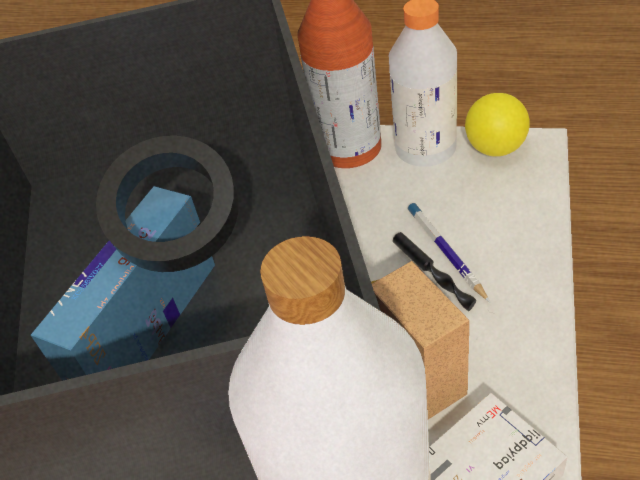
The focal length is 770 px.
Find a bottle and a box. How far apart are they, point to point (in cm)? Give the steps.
Bottle: at (327, 379), depth ≈ 29.9 cm
Box: at (123, 297), depth ≈ 59.1 cm
Gap across the image ≈ 15.4 cm
Depth gap = 59.1 - 29.9 = 29.2 cm
Total distance = √(gap across the image² + depth gap²) = √(15.4² + 29.2²) = 33.0 cm
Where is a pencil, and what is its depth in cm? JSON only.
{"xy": [447, 250], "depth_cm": 67.8}
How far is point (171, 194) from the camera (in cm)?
64.5
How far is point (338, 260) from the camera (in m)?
0.285
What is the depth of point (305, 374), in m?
0.299
